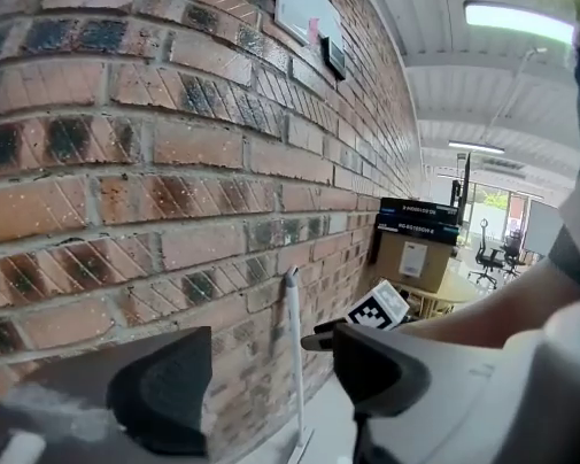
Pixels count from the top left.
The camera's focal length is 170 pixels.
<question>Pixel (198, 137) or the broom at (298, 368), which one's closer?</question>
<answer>pixel (198, 137)</answer>
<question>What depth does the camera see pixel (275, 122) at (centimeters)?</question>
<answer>24.5 centimetres</answer>
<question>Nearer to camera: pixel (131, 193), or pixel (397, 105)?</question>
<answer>pixel (131, 193)</answer>
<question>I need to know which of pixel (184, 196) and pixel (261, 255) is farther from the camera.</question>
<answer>pixel (261, 255)</answer>
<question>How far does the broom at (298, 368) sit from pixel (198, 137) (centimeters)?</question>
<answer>50.2 centimetres</answer>
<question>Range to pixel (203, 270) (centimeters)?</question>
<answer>20.4 centimetres</answer>
